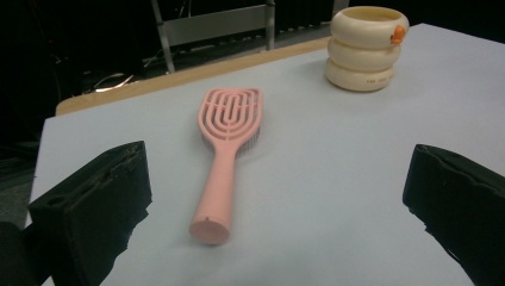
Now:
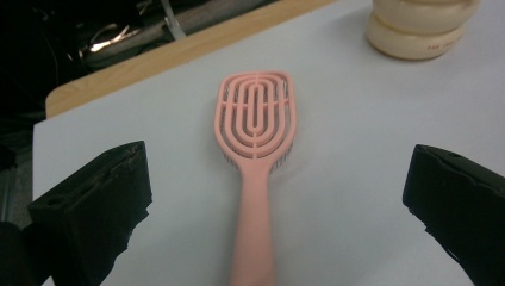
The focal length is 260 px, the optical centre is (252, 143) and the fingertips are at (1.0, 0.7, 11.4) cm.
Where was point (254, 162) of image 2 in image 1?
[226, 142]
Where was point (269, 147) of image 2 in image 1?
[239, 132]
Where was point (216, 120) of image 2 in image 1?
[199, 114]
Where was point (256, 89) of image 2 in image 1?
[234, 98]
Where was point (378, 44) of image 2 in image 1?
[332, 80]
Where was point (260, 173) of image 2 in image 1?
[230, 149]
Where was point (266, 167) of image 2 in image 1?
[235, 145]
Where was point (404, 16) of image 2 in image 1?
[348, 57]
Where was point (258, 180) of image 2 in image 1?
[227, 154]
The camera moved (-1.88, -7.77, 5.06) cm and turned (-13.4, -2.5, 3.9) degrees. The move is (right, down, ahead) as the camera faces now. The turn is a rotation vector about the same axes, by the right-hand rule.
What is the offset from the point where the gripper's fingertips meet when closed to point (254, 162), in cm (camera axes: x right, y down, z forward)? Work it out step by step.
Same point in image 1: (226, 142)
Lens distortion: small
Corrected for the turn = (226, 142) rotated by (13.4, 2.5, -3.9) degrees = (235, 82)
Disparity in y = 82 - 162 = -80 px
Pixels from centre = 82 - 143 = -61 px
Depth = (focal length * move down - pixels from centre * move ahead) / disparity = (260 * (-7.77) - (-61) * 5.06) / (-80) = (-2020.2 - (-308.66)) / (-80) = -1711.54 / (-80) = 21.4 cm
Right of the camera = (x - centre x) * depth / focal length = (254 - 252) * 21.4 / 260 = 0.2 cm
Down from the camera = (y - centre y) * depth / focal length = (162 - 143) * 21.4 / 260 = 1.6 cm
From the fingertips = (right, down, depth) - fingertips = (0.2, 1.6, 21.4) - (1.0, 0.7, 11.4) = (-0.8, 0.9, 10.0) cm
Would closing now pinch that exact spot? no
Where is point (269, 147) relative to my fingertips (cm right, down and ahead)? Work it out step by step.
Same point in image 1: (239, 132)
Lens distortion: small
Corrected for the turn = (239, 132) rotated by (13.4, 2.5, -3.9) degrees = (247, 70)
Disparity in y = 70 - 147 = -77 px
Pixels from centre = 70 - 143 = -73 px
Depth = (focal length * move down - pixels from centre * move ahead) / disparity = (260 * (-7.77) - (-73) * 5.06) / (-77) = (-2020.2 - (-369.38)) / (-77) = -1650.82 / (-77) = 21.4 cm
Right of the camera = (x - centre x) * depth / focal length = (269 - 252) * 21.4 / 260 = 1.4 cm
Down from the camera = (y - centre y) * depth / focal length = (147 - 143) * 21.4 / 260 = 0.3 cm
From the fingertips = (right, down, depth) - fingertips = (1.4, 0.3, 21.4) - (1.0, 0.7, 11.4) = (0.4, -0.4, 10.0) cm
Would closing now pinch that exact spot? no
